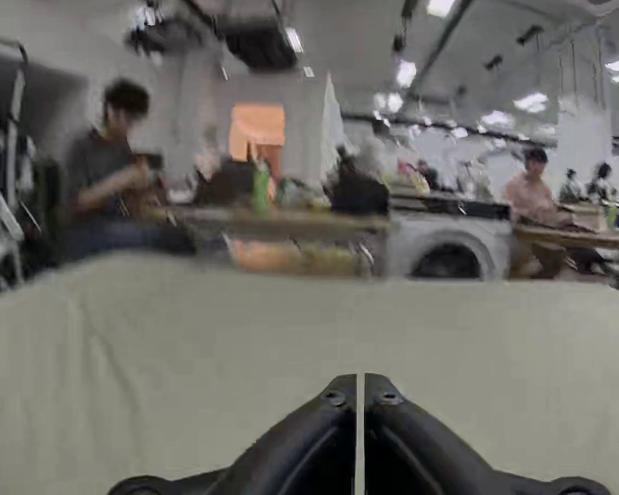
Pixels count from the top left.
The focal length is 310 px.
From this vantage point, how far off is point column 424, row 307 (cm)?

73.6 centimetres

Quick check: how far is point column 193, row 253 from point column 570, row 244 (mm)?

1849 millimetres

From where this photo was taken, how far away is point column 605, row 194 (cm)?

266.2 centimetres

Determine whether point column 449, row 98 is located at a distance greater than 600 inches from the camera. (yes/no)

No

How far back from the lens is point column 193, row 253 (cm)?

144.3 centimetres

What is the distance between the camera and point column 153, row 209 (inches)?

44.6 inches

